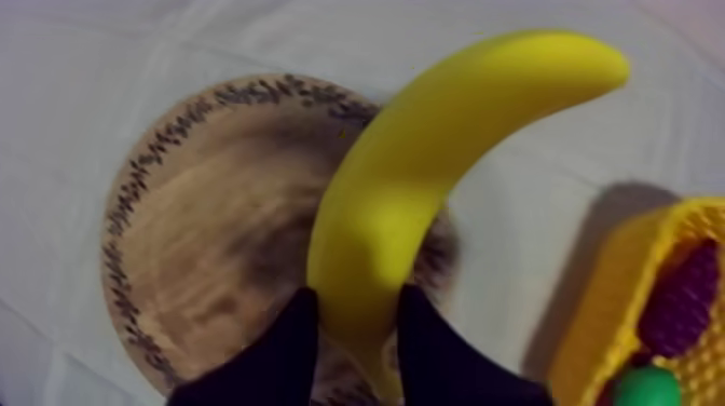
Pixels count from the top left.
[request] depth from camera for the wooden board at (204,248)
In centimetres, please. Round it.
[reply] Maybe 33 cm.
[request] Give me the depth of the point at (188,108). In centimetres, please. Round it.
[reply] The depth is 33 cm.
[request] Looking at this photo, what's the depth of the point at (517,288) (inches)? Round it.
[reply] Roughly 13 in.
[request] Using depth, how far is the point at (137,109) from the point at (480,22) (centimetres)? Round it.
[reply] About 32 cm, straight-line.
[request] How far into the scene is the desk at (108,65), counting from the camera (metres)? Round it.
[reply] 0.34 m.
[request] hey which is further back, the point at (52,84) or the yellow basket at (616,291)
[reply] That would be the point at (52,84).
